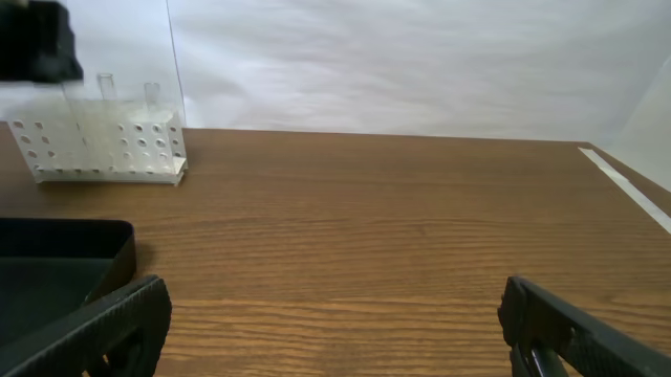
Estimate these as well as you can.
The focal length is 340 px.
### Would a small pan to the right move the dark block at pixel (38, 42) closer to the edge of the picture?
A: yes B: no
A

### For the dark block at pixel (38, 42) to stay on its side of the gripper but get farther away, must it move right or left in the camera's view?
A: right B: left
B

